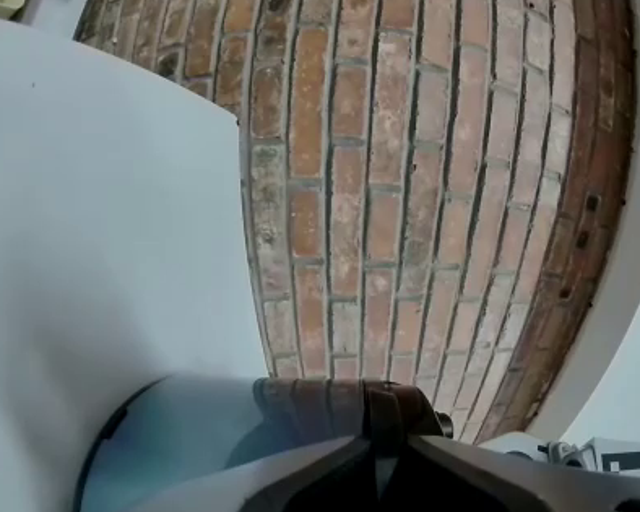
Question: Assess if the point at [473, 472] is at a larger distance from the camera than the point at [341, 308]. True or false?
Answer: false

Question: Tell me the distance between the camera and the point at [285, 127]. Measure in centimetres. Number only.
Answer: 36.2

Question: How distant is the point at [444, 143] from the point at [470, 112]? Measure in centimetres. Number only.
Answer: 6.7

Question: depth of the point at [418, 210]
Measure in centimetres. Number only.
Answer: 36.2

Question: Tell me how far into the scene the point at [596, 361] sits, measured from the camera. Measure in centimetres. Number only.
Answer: 25.7

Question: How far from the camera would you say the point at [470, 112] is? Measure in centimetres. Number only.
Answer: 31.6

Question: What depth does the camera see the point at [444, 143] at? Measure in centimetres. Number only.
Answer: 33.4

